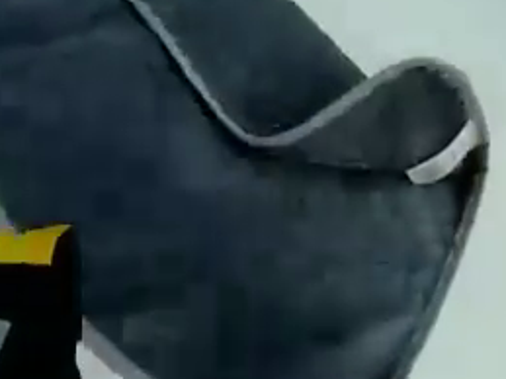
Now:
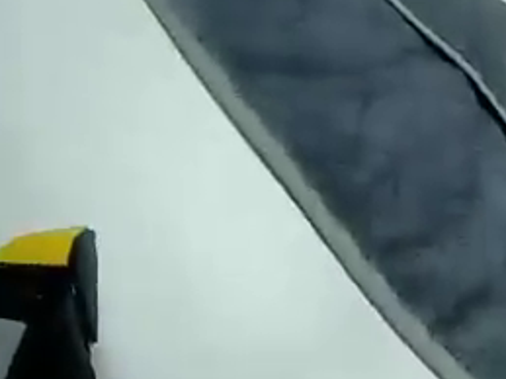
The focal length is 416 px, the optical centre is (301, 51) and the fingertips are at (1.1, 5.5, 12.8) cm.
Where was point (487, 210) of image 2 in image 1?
[161, 192]
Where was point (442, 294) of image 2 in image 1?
[102, 289]
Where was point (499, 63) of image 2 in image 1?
[206, 23]
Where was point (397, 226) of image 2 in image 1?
[51, 209]
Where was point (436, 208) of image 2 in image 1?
[97, 189]
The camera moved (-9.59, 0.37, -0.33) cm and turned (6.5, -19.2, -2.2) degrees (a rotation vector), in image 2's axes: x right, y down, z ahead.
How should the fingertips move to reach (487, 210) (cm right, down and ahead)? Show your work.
In image 1: (161, 192)
Lens distortion: too large to triangulate
Depth by eye ≈ 17.3 cm
Right of the camera ≈ 8.8 cm
Down from the camera ≈ 7.5 cm
From the fingertips = (right, down, depth) − fingertips = (8.8, 7.5, 17.3) − (1.1, 5.5, 12.8) = (7.7, 2.0, 4.5) cm
Between the fingers? no
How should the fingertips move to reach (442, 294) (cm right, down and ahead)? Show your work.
In image 1: (102, 289)
Lens distortion: too large to triangulate
Depth by eye ≈ 14.0 cm
Right of the camera ≈ 5.7 cm
Down from the camera ≈ 9.8 cm
From the fingertips = (right, down, depth) − fingertips = (5.7, 9.8, 14.0) − (1.1, 5.5, 12.8) = (4.6, 4.3, 1.2) cm
Between the fingers? no
